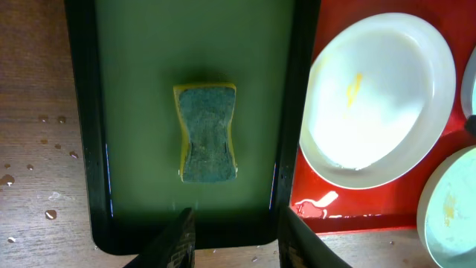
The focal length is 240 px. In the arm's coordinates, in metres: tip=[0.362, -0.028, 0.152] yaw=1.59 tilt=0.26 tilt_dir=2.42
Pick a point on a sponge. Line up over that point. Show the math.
Sponge: at (204, 100)
Spot straight below the gripper: (212, 133)
Gap right in the picture ~ -0.007 m
Gap up in the picture ~ 0.030 m
Picture right, in the arm's axes = (cos(yaw), sin(yaw)) = (cos(1.59), sin(1.59)) = (-0.019, 1.000)
Picture up, in the arm's axes = (-sin(yaw), cos(yaw)) = (-1.000, -0.019)
Move = gap right * picture right + gap up * picture up = -0.007 * (-0.019, 1.000) + 0.030 * (-1.000, -0.019) = (-0.030, -0.008) m
Target = tip + move = (0.362, -0.028) + (-0.030, -0.008) = (0.332, -0.036) m
Length of the move = sqrt((-0.030)**2 + (-0.008)**2) = 0.031 m
Lined up before moving (within 0.02 m)? 0.031 >= 0.02, so no
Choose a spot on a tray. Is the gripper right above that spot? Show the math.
Tray: at (336, 209)
Spot straight below the gripper: (212, 133)
Gap right in the picture ~ 0.158 m
Gap up in the picture ~ -0.115 m
Picture right, in the arm's axes = (cos(yaw), sin(yaw)) = (cos(1.59), sin(1.59)) = (-0.019, 1.000)
Picture up, in the arm's axes = (-sin(yaw), cos(yaw)) = (-1.000, -0.019)
Move = gap right * picture right + gap up * picture up = 0.158 * (-0.019, 1.000) + (-0.115) * (-1.000, -0.019) = (0.112, 0.160) m
Target = tip + move = (0.362, -0.028) + (0.112, 0.160) = (0.474, 0.132) m
Length of the move = sqrt(0.112**2 + 0.160**2) = 0.195 m
Lined up (within 0.02 m)? 0.195 >= 0.02, so no
